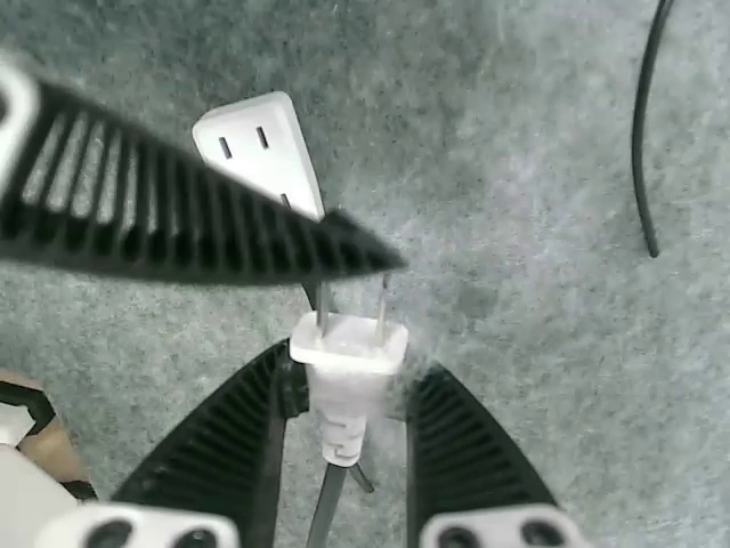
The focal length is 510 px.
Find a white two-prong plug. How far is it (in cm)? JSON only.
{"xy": [354, 354], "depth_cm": 10.6}
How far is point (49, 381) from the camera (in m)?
0.21
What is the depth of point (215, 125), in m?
0.16
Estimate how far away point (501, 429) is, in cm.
9.5
